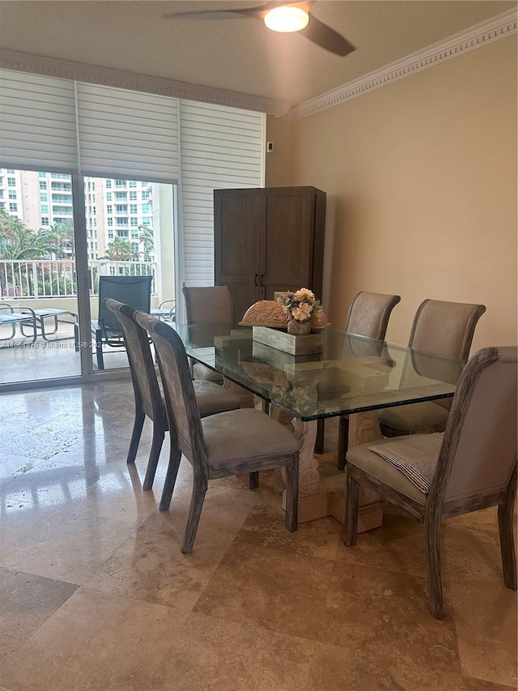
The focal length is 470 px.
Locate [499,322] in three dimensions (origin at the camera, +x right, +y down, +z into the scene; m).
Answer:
(1.60, -0.16, 3.14)

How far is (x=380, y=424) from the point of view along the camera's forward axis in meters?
2.59

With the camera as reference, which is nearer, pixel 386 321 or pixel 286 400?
pixel 286 400

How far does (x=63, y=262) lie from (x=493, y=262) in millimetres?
3658

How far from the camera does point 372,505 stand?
222cm

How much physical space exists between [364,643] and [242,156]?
14.7 feet

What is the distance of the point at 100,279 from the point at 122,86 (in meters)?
1.70

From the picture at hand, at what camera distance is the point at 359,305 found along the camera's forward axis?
3.44m

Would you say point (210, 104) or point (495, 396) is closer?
point (495, 396)

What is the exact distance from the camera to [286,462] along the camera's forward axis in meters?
2.14

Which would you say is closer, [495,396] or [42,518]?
[495,396]

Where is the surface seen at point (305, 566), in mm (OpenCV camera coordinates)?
(194, 920, 1970)

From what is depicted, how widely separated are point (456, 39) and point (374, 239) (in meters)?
1.52

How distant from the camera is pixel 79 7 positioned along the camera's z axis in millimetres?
2941

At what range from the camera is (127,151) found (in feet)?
14.4

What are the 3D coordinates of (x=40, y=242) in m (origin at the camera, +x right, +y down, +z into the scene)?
(-2.01, -0.94, 4.33)

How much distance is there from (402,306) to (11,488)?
120 inches

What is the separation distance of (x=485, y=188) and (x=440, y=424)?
1.72 metres

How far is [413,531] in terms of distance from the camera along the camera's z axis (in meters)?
2.23

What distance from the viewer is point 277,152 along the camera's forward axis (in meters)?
5.02

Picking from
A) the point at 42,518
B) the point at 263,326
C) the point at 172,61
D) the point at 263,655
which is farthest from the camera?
the point at 172,61

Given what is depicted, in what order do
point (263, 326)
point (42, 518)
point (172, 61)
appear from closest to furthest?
point (42, 518) → point (263, 326) → point (172, 61)

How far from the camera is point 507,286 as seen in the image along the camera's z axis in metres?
3.08
